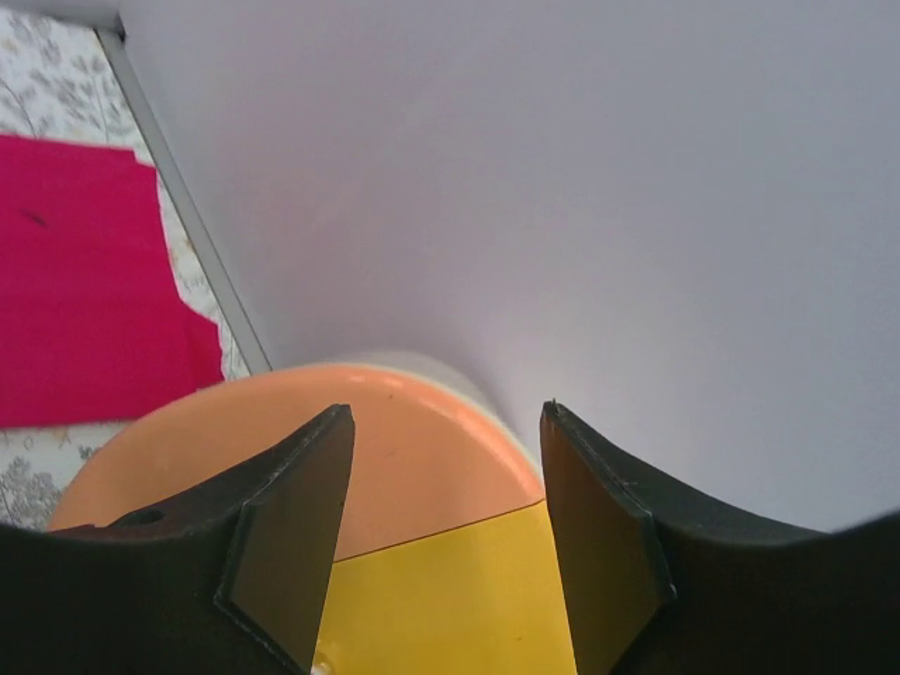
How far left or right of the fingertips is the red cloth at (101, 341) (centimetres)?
25.7 centimetres left

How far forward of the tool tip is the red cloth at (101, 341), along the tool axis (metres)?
0.179 metres

